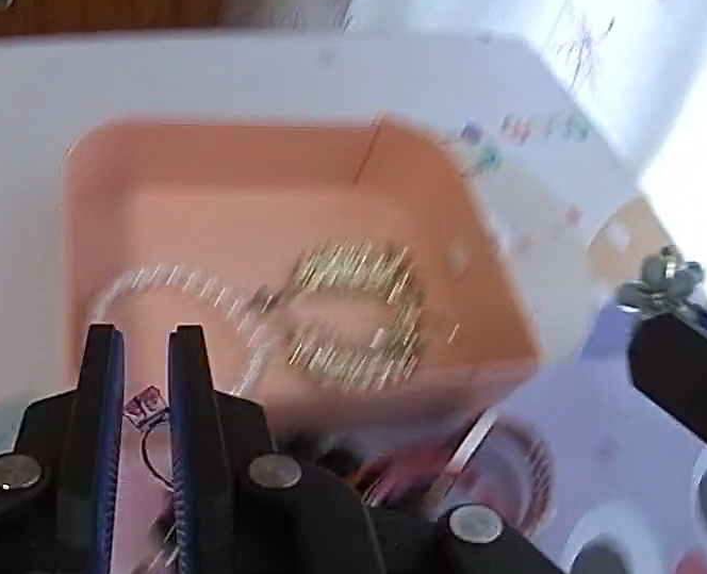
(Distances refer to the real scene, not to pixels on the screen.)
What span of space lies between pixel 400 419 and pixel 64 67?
25.4 centimetres

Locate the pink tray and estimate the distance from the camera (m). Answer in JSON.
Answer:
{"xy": [422, 157], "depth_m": 0.313}

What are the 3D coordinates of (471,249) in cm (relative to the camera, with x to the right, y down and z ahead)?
(5.4, -1.5, 29.5)

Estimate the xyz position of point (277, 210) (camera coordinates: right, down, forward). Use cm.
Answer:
(-3.7, -3.7, 31.5)

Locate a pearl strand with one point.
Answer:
(166,284)

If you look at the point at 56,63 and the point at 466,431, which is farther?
the point at 56,63

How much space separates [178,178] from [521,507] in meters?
0.218

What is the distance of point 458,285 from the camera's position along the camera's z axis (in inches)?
11.95

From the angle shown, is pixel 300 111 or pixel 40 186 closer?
pixel 40 186

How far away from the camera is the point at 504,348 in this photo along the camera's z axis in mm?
275

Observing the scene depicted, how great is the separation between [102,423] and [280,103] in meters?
0.299

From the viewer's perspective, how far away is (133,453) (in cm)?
23.0

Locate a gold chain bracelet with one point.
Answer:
(352, 306)

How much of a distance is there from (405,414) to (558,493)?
0.093 m

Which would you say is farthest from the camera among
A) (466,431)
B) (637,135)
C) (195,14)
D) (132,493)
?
(195,14)

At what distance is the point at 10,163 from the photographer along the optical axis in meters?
0.275

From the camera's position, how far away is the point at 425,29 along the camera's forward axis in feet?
1.773

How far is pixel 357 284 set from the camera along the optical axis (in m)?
0.301

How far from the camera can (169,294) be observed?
0.267 meters

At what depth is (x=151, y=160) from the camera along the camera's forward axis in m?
0.277

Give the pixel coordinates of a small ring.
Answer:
(150,423)
